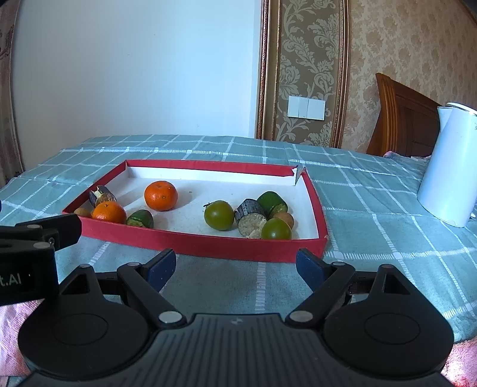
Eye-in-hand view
To reach the wooden headboard near (406,129) in this image, which way should the green tomato-like fruit near (219,215) go vertically?
=> up
With respect to the cloth near (378,223), where is the wooden headboard near (406,129) in depth from the camera: farther or closer?
=> farther
Does the green tomato-like fruit near (219,215) measure under 0.02 meters across?
=> No
Relative position in the image: is the green tomato-like fruit near (219,215) right or left of the wooden headboard near (406,129)?
=> left
Moving the cloth near (378,223) horizontally to reach the green tomato-like fruit near (219,215): right or left?
=> left
